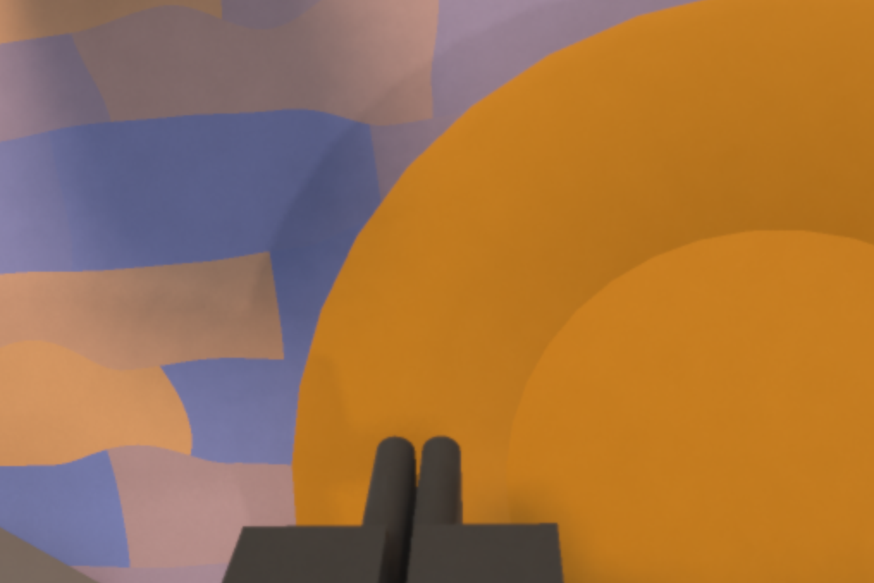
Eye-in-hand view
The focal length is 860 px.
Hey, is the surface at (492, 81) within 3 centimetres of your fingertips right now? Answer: No.
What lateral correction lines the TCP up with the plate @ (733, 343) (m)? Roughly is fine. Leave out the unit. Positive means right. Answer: +0.05
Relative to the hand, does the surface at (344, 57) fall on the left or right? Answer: left
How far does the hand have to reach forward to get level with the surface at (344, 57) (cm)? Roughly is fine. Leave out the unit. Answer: 5
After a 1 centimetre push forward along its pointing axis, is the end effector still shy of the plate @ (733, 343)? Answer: Yes.
